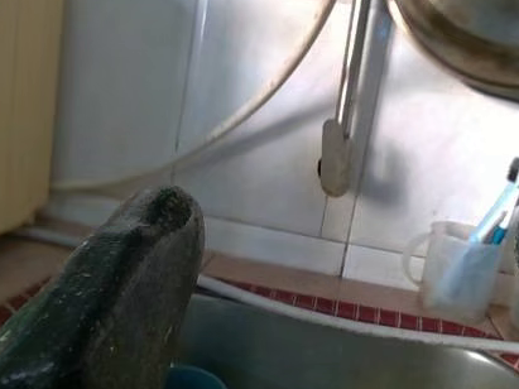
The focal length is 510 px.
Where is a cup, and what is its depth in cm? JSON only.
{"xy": [455, 283], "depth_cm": 46.8}
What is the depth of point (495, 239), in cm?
45.9
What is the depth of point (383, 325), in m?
0.452
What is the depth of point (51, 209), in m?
0.533
